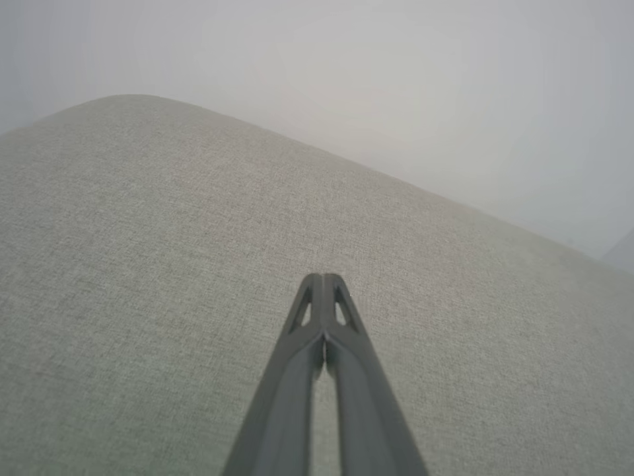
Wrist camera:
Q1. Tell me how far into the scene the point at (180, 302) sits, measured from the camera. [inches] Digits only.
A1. 8

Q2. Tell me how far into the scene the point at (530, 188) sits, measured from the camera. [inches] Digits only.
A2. 25

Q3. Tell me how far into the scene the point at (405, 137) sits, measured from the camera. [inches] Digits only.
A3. 24

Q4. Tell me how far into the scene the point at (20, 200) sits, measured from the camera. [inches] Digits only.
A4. 9

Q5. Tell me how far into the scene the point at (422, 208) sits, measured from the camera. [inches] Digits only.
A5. 16

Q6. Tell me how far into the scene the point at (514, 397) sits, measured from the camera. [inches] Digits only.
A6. 9

